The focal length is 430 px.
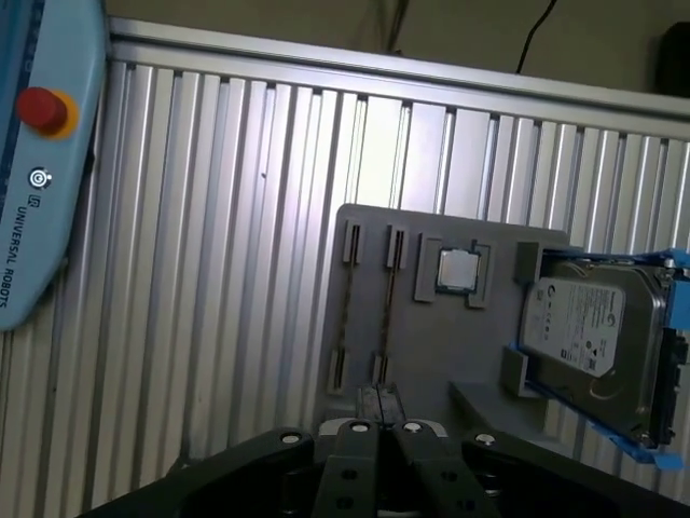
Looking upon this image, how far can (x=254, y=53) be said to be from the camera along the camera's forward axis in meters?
0.362

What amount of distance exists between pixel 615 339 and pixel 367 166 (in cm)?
22.6

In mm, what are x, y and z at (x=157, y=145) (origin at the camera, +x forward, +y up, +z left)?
(361, 101, 160)

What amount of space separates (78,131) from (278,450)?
1.062 ft

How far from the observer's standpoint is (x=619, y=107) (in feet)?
1.248

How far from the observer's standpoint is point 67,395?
365 millimetres

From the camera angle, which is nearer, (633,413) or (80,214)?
(633,413)

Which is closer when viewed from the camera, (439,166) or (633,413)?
(633,413)

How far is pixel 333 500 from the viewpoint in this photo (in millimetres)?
76

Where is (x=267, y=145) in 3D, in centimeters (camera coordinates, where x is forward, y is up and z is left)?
(36.6, 10.2, 6.7)

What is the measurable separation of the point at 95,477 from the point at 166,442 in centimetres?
6.9

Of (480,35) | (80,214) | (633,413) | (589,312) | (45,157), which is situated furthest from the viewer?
(480,35)

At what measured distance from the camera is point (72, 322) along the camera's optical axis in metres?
0.363

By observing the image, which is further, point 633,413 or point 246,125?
point 246,125

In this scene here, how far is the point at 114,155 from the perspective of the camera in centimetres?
36.0

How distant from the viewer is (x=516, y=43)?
105.6 cm

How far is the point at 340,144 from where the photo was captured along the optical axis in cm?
36.9

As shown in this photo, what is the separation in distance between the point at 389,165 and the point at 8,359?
14.67 inches

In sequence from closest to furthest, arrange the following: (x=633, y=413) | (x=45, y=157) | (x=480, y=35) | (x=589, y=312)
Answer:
(x=633, y=413), (x=589, y=312), (x=45, y=157), (x=480, y=35)

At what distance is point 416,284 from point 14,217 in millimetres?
320

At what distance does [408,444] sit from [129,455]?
1.177 feet

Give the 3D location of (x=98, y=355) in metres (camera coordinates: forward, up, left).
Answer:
(0.367, -0.080, 0.215)

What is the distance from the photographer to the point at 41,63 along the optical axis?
0.316m
